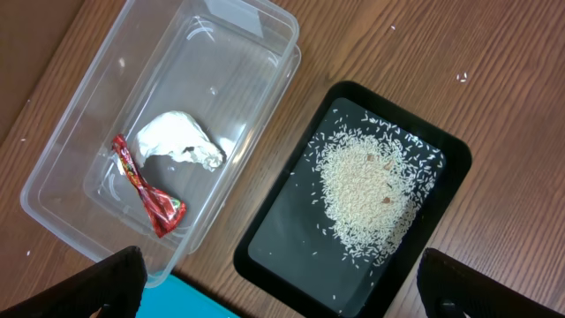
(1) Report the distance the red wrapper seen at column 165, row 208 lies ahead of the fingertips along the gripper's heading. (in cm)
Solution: 23.9
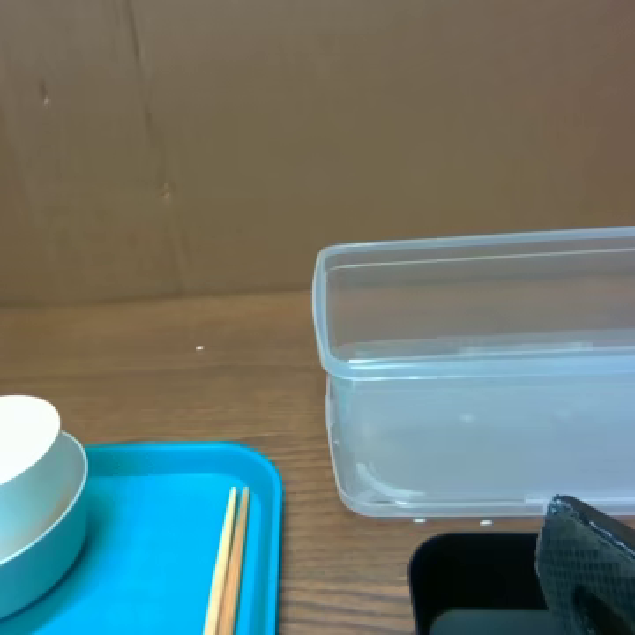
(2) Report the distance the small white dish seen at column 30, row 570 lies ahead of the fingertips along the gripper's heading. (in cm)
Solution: 13.2
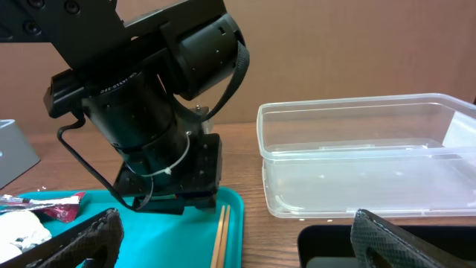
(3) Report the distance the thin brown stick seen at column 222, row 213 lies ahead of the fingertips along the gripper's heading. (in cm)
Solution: 19.6
